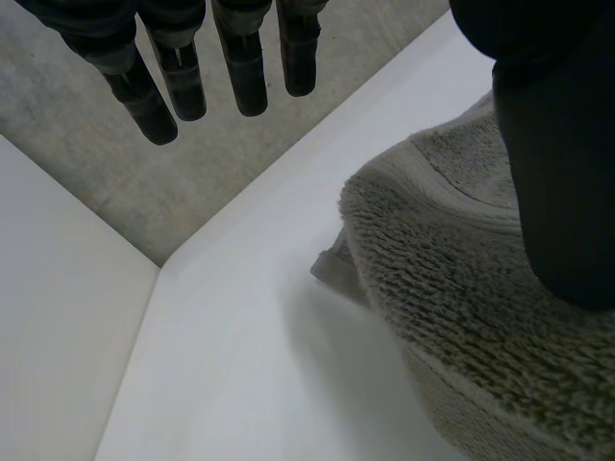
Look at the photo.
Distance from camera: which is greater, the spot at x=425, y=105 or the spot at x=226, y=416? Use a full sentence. Between the spot at x=425, y=105 and the spot at x=226, y=416, the one lying at greater depth is the spot at x=425, y=105.
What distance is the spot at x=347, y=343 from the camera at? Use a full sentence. From the look of it, the spot at x=347, y=343 is 0.219 m from the camera.
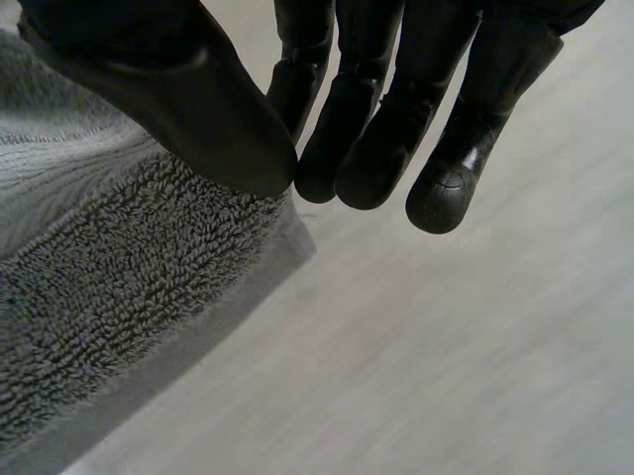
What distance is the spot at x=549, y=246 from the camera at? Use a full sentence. From the look of it, the spot at x=549, y=246 is 0.544 m from the camera.
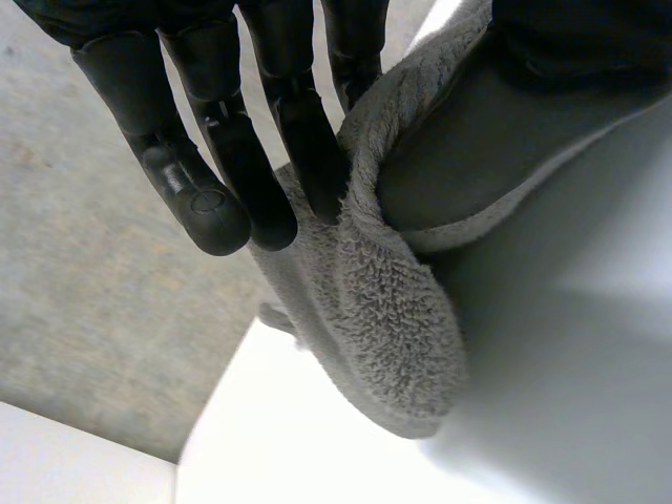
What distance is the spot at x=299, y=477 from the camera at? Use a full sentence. From the look of it, the spot at x=299, y=477 is 0.311 m from the camera.
